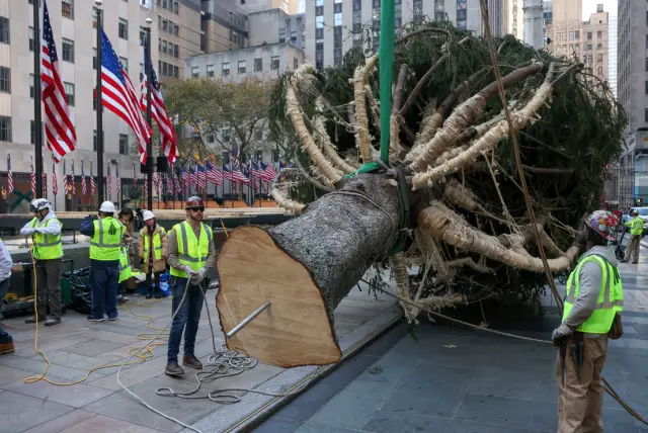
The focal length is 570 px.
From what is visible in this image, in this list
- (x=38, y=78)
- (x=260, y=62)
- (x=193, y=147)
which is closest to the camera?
(x=38, y=78)

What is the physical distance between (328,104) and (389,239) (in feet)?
9.26

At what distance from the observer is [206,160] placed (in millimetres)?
44031

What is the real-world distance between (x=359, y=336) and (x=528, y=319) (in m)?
3.01

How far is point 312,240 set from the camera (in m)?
3.63

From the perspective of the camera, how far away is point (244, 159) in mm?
46406

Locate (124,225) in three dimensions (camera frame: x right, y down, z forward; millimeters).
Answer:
(-3632, 156, 10414)

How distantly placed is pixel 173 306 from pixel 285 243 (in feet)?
11.6

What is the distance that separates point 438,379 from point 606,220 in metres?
2.78

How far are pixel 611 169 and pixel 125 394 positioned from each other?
7.66 meters

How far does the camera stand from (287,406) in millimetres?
5684

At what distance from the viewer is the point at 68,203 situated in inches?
1721

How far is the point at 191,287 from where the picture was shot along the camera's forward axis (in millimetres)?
6391

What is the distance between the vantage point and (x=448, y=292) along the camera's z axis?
7711 mm

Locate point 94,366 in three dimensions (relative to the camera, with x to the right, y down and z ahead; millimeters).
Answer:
(-2616, 1715, 6539)

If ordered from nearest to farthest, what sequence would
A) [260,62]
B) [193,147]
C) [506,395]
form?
[506,395]
[193,147]
[260,62]

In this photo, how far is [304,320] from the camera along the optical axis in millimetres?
3371

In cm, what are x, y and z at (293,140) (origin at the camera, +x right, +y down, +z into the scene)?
(-43, -105, 791)

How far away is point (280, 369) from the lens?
6562 millimetres

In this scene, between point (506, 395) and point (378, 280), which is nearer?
point (506, 395)

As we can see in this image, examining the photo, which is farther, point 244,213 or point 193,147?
point 193,147

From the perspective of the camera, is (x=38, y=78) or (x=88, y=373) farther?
(x=38, y=78)

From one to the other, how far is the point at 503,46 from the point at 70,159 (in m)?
41.4
